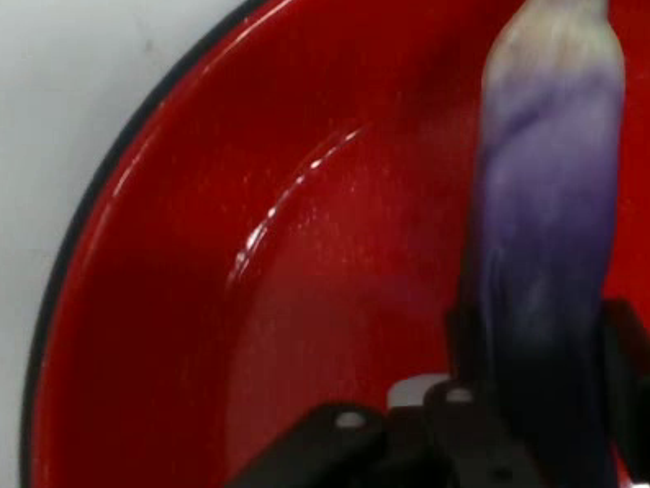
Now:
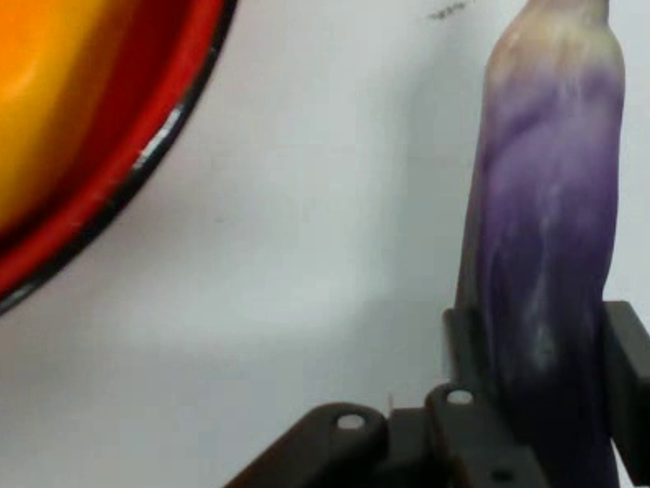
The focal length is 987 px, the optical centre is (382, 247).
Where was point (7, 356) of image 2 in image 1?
out of view
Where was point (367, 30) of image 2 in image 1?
out of view
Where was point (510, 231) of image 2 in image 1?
moved
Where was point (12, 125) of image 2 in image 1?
out of view
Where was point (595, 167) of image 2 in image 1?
moved
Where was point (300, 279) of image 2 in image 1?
out of view
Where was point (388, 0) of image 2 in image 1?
out of view
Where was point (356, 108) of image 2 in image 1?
out of view
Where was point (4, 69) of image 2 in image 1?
out of view
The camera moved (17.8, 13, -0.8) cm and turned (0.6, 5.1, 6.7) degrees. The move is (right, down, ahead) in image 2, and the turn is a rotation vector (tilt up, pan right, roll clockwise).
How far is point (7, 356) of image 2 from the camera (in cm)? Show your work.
Match in image 1: out of view, so can't triangulate
Depth by eye ≈ 23.7 cm
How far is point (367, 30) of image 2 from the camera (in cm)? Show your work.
Match in image 1: out of view, so can't triangulate
Depth by eye ≈ 25.5 cm
